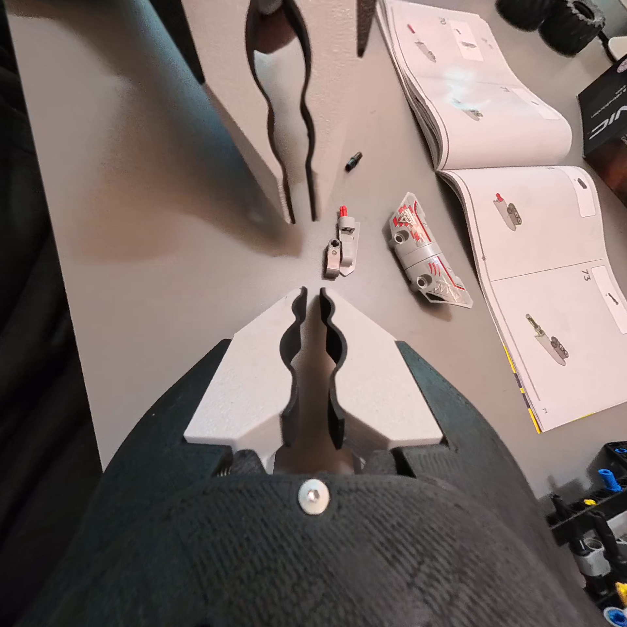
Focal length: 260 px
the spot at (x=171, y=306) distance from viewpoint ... 5.5 inches
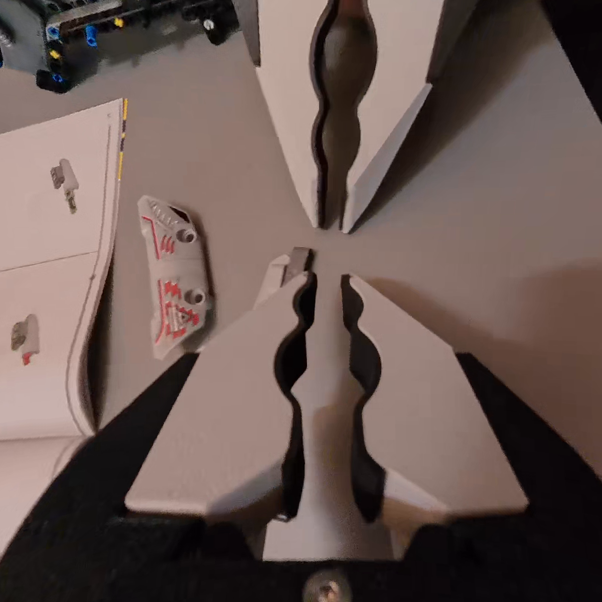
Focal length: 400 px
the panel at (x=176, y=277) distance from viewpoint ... 7.5 inches
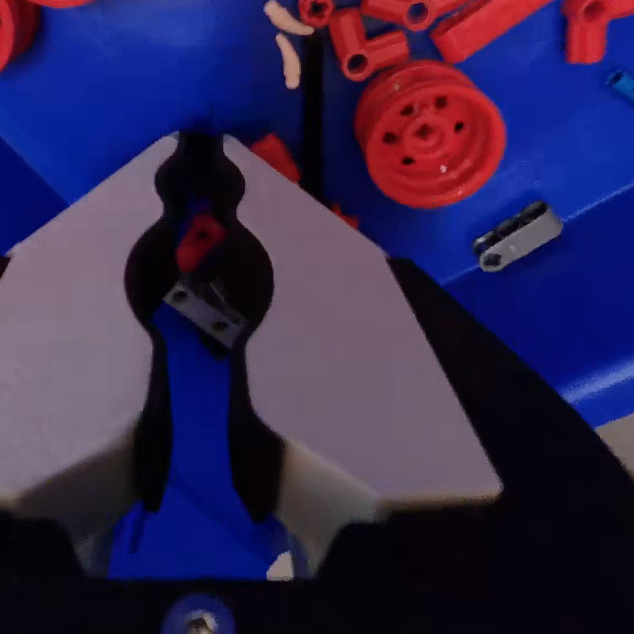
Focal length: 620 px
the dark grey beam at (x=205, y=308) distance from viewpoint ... 7.2 inches
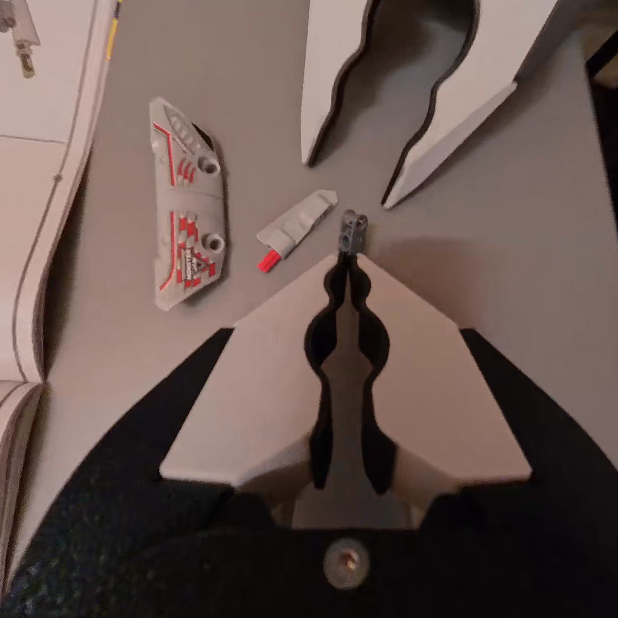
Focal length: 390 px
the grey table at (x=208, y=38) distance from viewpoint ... 7.0 inches
